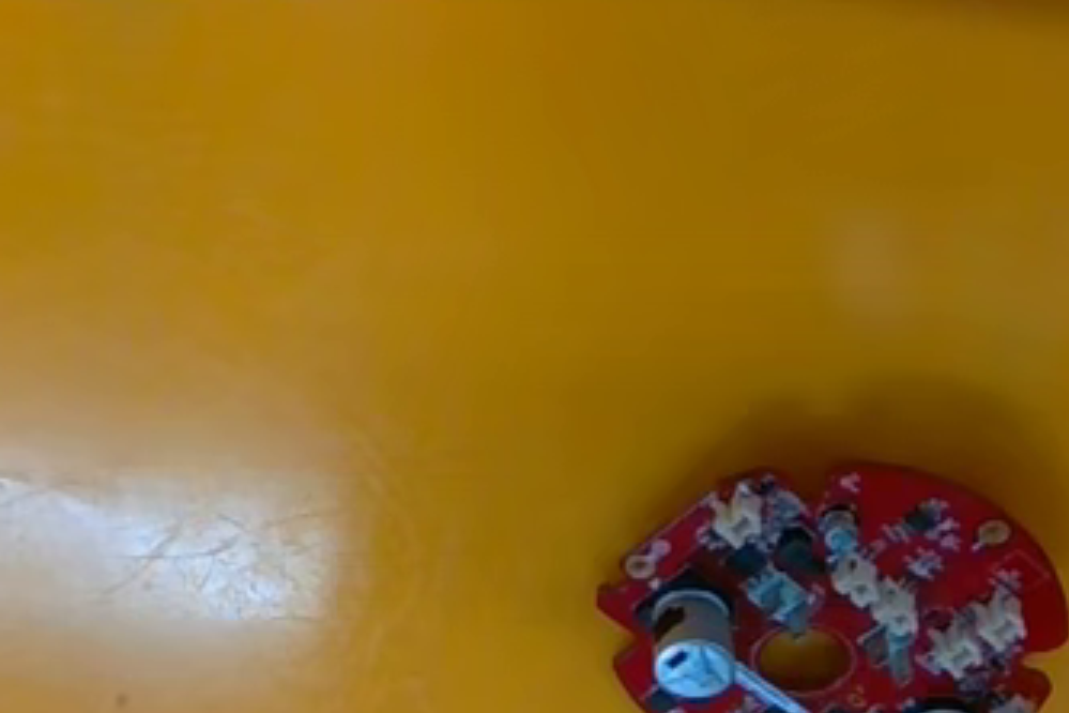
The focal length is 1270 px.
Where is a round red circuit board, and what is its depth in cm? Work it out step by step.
Pixel: (894, 589)
Opposite edges: (604, 611), (1066, 620)
Apparent size = sqrt((1066 - 604)^2 + (620 - 611)^2) = 462 px
Real size ≈ 9.2 cm
Depth = focal length * real size / apparent size = 1270 * 9.2 / 462 = 25.3 cm
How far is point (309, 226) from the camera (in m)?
0.24
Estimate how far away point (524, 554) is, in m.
0.27
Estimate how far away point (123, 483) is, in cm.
26.2
